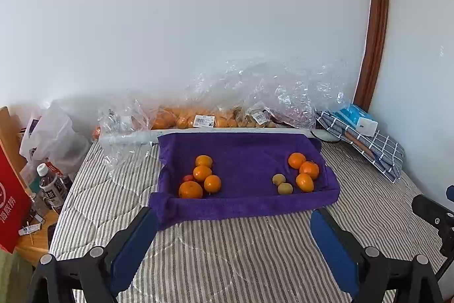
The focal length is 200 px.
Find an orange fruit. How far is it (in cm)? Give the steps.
Location: (188, 190)
Opposite edges: (178, 189), (202, 189)
Size in the image = 202 - 178 = 24 px
Real size ~ 4.1 cm
Depth = focal length * real size / size in the image = 200 * 4.1 / 24 = 34.2 cm
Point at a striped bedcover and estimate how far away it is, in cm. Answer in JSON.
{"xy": [240, 284], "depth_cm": 23.9}
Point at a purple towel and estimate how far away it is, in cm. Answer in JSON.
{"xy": [247, 160], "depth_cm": 45.7}
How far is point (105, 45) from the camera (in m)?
0.444
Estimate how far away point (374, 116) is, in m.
0.688
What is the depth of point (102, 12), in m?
0.382
